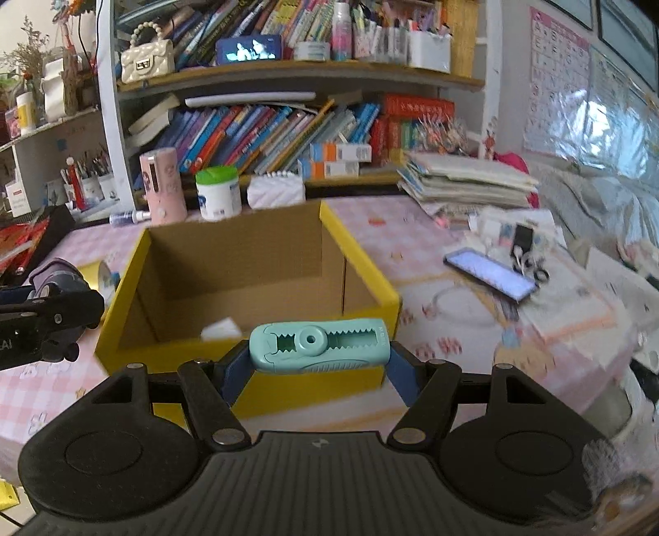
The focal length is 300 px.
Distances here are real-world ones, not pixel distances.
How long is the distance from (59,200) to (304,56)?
86.0 cm

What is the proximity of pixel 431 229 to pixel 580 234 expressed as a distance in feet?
2.888

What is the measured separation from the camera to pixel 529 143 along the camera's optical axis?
1.005 metres

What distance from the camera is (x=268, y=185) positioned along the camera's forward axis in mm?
632

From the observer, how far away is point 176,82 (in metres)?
0.555

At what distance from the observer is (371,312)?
0.749ft

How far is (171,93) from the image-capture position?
0.594 metres

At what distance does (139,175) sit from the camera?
0.682 metres

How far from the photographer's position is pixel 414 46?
0.538 metres

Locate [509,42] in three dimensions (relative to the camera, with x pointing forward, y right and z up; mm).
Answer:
(748, 735, 885)

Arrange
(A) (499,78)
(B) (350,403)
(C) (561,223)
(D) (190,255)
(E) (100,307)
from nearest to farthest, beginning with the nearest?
(E) (100,307)
(B) (350,403)
(D) (190,255)
(A) (499,78)
(C) (561,223)

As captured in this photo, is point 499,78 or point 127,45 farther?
point 499,78

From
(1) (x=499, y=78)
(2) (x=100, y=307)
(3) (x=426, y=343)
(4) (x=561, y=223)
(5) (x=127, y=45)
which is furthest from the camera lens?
(4) (x=561, y=223)

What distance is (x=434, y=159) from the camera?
2.006 feet

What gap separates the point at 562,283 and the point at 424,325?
0.290 meters

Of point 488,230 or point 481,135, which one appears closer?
point 488,230

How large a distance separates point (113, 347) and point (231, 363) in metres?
0.164

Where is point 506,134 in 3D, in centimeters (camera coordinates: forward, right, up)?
(97.3, 75.6, 55.7)

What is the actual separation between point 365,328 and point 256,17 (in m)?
0.745

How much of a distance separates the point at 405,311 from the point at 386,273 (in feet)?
0.293

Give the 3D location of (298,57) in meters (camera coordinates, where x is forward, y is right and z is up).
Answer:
(0.547, -0.040, 0.466)

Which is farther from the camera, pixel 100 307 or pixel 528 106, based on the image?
pixel 528 106

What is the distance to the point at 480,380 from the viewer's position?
83 millimetres
